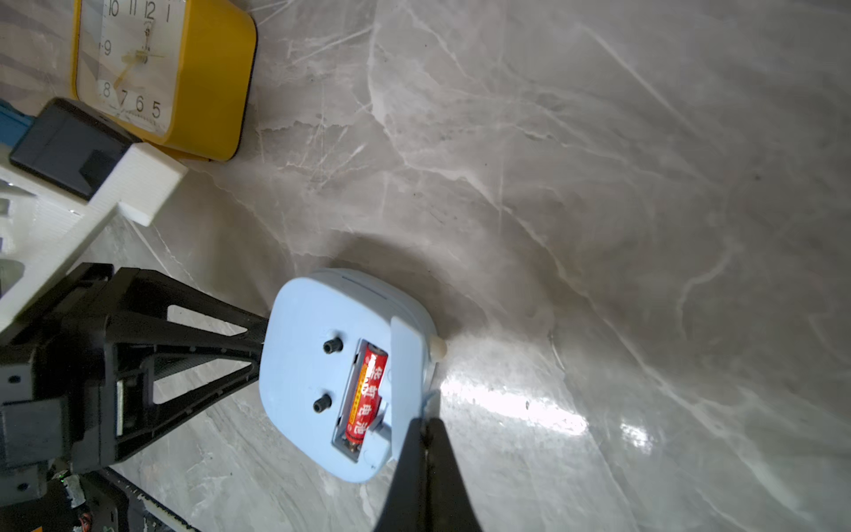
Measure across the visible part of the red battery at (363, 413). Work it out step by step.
Real size ~ 5.1 cm
Opposite edges: (354, 451), (379, 348)
Size in pixels = sqrt((379 - 354)**2 + (451 - 348)**2) = 106 px
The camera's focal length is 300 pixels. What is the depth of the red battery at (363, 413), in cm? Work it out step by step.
Distance = focal length * real size / size in pixels = 300 * 5.1 / 106 = 14.4 cm
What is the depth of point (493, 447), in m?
0.160
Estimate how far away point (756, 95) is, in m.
0.112
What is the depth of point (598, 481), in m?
0.141
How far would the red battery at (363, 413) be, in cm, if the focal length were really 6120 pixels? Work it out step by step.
Distance = focal length * real size / size in pixels = 6120 * 5.1 / 106 = 294.5 cm
